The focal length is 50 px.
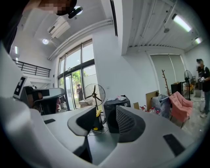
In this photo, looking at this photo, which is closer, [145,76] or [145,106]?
[145,106]

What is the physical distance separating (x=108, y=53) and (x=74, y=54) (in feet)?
10.303

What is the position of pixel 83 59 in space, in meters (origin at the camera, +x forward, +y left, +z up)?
(3.037, 1.500, 1.612)

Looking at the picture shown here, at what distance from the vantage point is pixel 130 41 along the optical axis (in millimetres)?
1477

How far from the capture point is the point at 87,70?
2.865 m

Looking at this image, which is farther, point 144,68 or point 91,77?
point 91,77

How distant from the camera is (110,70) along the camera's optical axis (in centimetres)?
210.0

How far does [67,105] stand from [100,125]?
331.6 cm

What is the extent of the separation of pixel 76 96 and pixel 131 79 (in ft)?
11.042

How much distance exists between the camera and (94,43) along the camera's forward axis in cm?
242.0

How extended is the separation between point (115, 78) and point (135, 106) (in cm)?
140.1

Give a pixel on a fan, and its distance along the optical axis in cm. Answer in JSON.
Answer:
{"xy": [94, 93], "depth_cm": 186.3}

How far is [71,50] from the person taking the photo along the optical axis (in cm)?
354.0

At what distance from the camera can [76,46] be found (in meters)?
3.358

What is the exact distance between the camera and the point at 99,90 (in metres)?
2.096

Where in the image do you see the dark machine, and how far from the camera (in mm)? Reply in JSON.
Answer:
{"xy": [114, 101], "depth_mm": 1309}

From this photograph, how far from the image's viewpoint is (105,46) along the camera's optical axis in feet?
7.276

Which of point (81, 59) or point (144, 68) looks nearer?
point (144, 68)

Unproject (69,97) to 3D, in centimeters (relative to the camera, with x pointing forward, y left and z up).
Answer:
(315.8, 263.8, -109.9)
